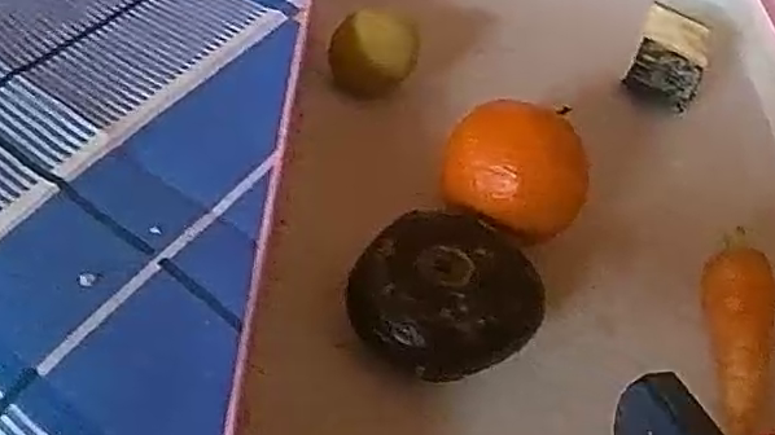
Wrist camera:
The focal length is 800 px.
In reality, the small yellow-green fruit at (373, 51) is 3 centimeters wide.
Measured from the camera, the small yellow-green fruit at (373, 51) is 23 centimeters away.
